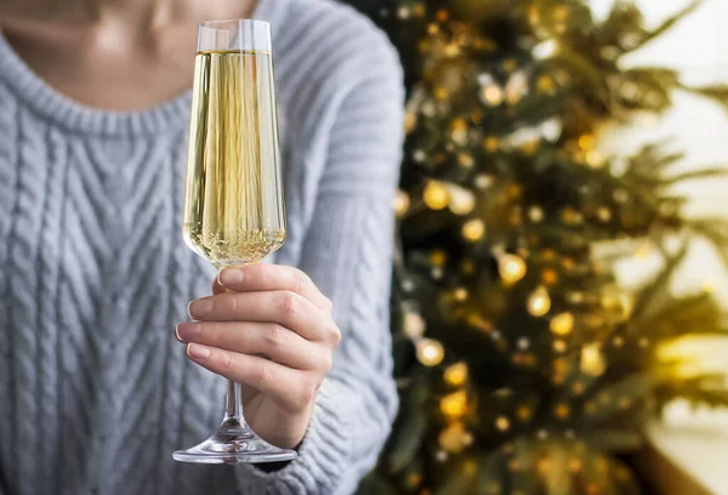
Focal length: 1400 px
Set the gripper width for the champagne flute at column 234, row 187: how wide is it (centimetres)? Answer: 5.0 centimetres
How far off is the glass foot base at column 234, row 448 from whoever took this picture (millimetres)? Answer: 739 millimetres
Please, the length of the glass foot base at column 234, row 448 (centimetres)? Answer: 6.4 centimetres
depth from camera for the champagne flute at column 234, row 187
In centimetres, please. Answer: 73.8 centimetres
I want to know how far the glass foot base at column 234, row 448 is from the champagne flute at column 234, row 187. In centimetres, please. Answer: 13.8 centimetres
